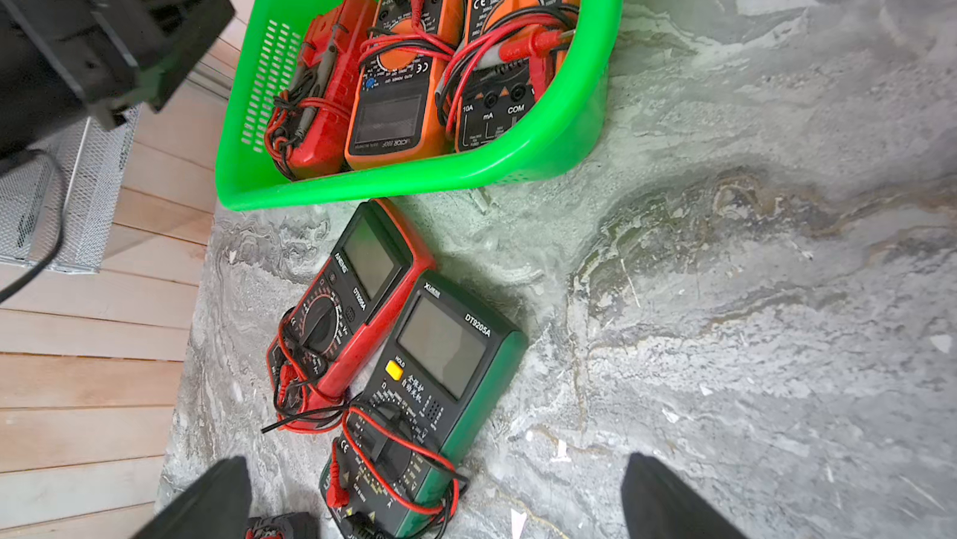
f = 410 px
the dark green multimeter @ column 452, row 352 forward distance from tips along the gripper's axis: 13.9 cm
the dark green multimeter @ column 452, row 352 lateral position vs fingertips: Right 0.7 cm
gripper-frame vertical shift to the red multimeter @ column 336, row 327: Down 11.2 cm
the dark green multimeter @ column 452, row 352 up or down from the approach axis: Down
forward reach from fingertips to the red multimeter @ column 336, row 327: 20.7 cm
